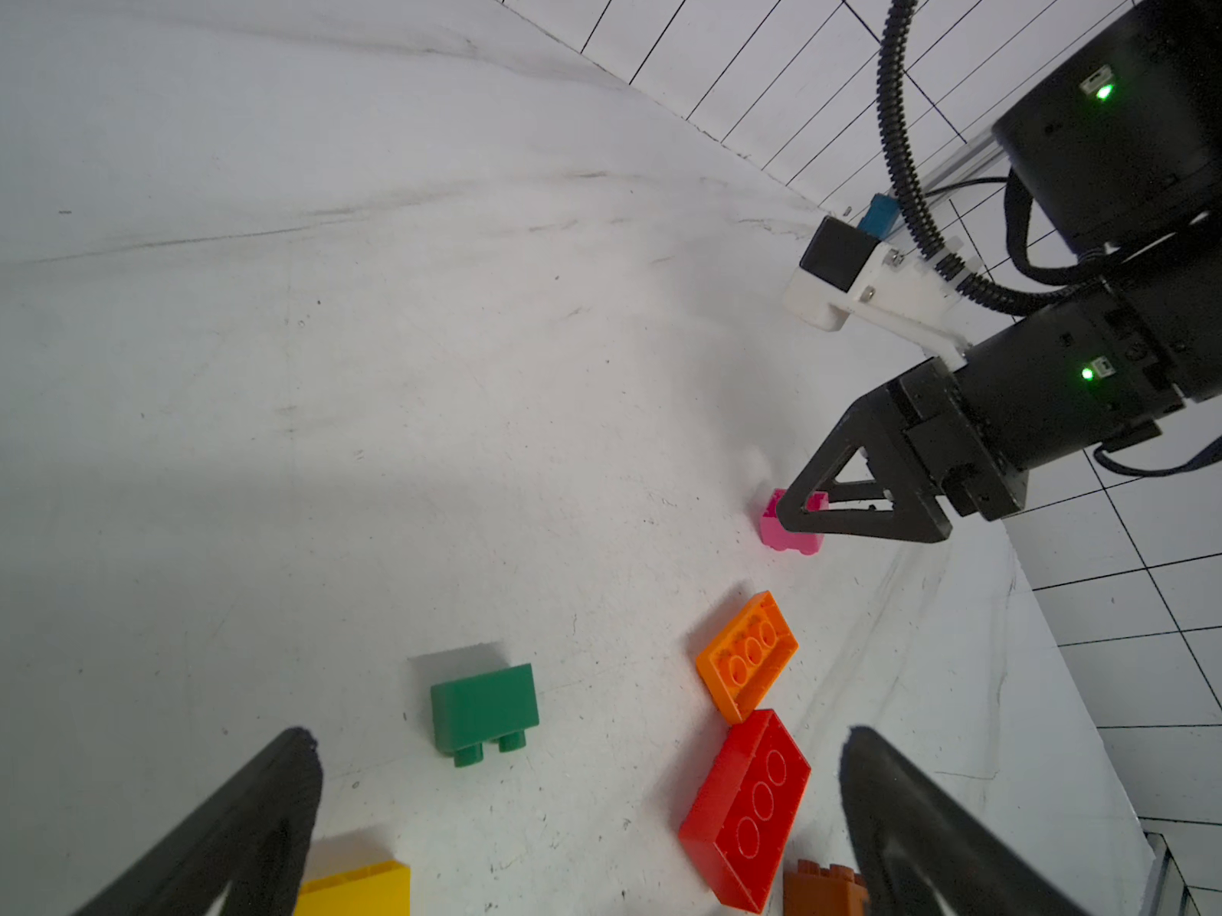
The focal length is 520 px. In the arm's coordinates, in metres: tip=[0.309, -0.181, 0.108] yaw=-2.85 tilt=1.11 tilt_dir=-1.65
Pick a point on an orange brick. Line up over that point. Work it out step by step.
Orange brick: at (741, 665)
Spot straight below the gripper: (401, 761)
Error right in the picture ≈ 0.155 m
Error up in the picture ≈ 0.039 m
Picture right, in the arm's axes = (cos(yaw), sin(yaw)) = (cos(-2.85), sin(-2.85)) = (-0.958, -0.287)
Picture up, in the arm's axes = (-sin(yaw), cos(yaw)) = (0.287, -0.958)
Move = error right · picture right + error up · picture up = 0.155 · (-0.958, -0.287) + 0.039 · (0.287, -0.958) = (-0.137, -0.082) m
Goal = tip + move = (0.309, -0.181) + (-0.137, -0.082) = (0.172, -0.263) m
Length of the move = √((-0.137)² + (-0.082)²) = 0.160 m
Lined up before the move (within 0.02 m)? 0.160 ≥ 0.02, so no
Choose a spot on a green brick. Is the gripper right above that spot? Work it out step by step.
Green brick: at (485, 707)
Spot straight below the gripper: (401, 761)
Error right in the picture ≈ 0.020 m
Error up in the picture ≈ 0.015 m
Picture right, in the arm's axes = (cos(yaw), sin(yaw)) = (cos(-2.85), sin(-2.85)) = (-0.958, -0.287)
Picture up, in the arm's axes = (-sin(yaw), cos(yaw)) = (0.287, -0.958)
Move = error right · picture right + error up · picture up = 0.020 · (-0.958, -0.287) + 0.015 · (0.287, -0.958) = (-0.015, -0.020) m
Goal = tip + move = (0.309, -0.181) + (-0.015, -0.020) = (0.294, -0.201) m
Length of the move = √((-0.015)² + (-0.020)²) = 0.025 m
Lined up (within 0.02 m)? 0.025 ≥ 0.02, so no
